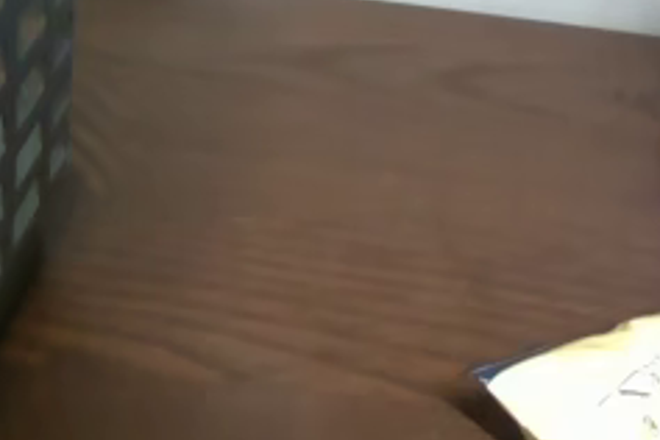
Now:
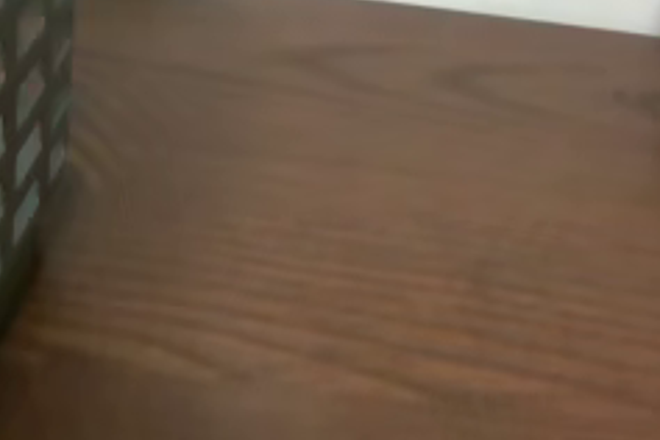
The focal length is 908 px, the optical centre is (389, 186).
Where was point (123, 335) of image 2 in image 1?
[124, 334]
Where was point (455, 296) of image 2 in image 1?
[454, 296]
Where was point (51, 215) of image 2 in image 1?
[51, 216]
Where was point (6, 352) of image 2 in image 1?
[7, 351]
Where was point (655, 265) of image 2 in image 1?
[655, 265]
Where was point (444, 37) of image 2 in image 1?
[444, 37]
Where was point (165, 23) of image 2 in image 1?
[166, 24]
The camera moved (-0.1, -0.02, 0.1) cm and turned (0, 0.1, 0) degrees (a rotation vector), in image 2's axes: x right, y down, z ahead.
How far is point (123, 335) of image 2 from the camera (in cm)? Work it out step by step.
Match in image 1: (124, 334)
Lens distortion: small
Without the rotation = (124, 334) rotated by (0, -0.1, 0) degrees = (122, 334)
Disparity in x = 122 - 123 = -1 px, too small to triangulate
Depth ≈ 31.5 cm
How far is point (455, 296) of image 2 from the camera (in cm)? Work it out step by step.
Match in image 1: (454, 296)
Lens distortion: small
Without the rotation = (454, 296) rotated by (0, -0.1, 0) degrees = (452, 296)
Disparity in x = 452 - 455 = -3 px, too small to triangulate
Depth ≈ 35.7 cm
